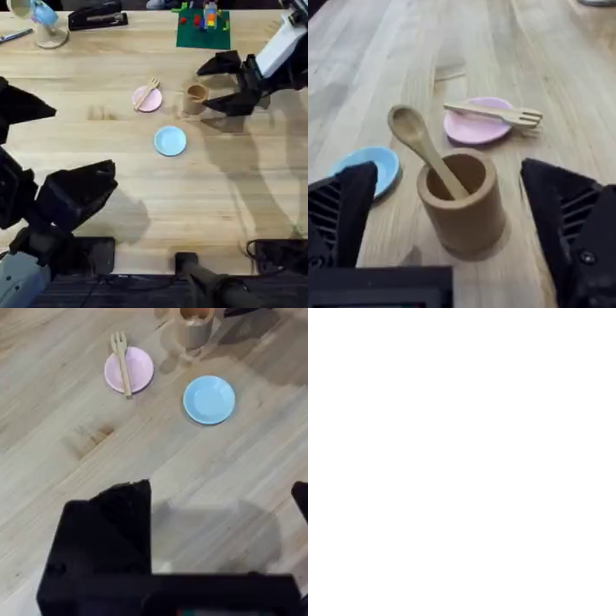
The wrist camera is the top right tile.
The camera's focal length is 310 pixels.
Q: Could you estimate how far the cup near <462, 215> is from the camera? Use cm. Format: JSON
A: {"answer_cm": 20.7}
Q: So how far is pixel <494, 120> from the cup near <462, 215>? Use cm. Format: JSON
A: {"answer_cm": 16.0}
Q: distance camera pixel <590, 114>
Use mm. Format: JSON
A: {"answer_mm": 327}
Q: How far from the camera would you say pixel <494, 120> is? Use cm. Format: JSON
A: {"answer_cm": 34.3}
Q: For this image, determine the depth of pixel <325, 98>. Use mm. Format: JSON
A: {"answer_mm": 466}
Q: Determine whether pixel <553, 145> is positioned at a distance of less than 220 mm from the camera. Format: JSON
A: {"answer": false}
